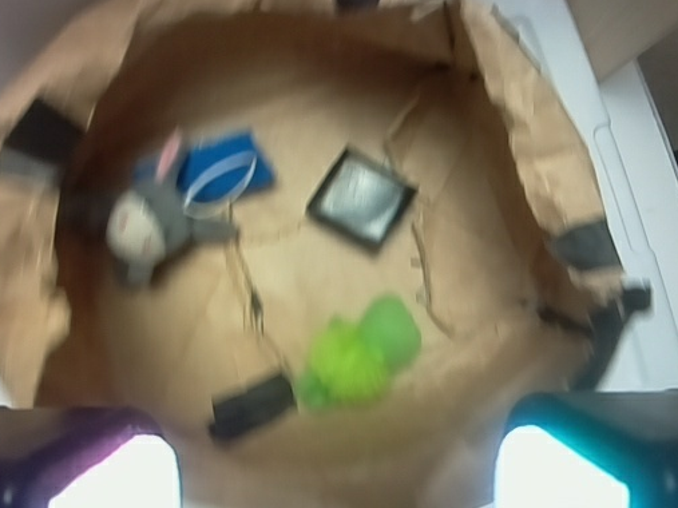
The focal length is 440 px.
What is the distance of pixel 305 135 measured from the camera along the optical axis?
26.5 centimetres

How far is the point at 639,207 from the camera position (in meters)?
0.272

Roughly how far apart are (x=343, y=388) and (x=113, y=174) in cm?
17.8

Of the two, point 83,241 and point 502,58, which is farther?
point 83,241

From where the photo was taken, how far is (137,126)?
24.9cm

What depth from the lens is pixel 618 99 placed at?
27.6 centimetres

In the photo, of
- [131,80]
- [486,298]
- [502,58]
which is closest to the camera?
[502,58]

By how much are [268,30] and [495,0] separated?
146mm

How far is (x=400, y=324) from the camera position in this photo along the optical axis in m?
0.238

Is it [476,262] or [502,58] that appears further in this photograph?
[476,262]

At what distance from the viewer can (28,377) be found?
0.464ft

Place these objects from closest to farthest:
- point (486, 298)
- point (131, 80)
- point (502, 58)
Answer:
point (502, 58), point (131, 80), point (486, 298)

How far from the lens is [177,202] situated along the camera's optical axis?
8.75 inches

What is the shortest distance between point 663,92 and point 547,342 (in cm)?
109.0

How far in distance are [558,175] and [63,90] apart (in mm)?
194

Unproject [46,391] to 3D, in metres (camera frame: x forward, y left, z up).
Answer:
(0.147, 0.105, -0.049)

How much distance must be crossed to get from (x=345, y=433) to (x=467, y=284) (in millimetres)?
112

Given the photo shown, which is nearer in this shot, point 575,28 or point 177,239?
point 177,239

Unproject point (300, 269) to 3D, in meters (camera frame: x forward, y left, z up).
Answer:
(0.259, 0.023, -0.009)

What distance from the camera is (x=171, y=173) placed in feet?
0.735

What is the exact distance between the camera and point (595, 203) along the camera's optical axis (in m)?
0.163

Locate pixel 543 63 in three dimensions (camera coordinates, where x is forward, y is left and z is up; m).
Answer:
(0.272, -0.125, 0.117)

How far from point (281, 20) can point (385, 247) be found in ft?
0.437
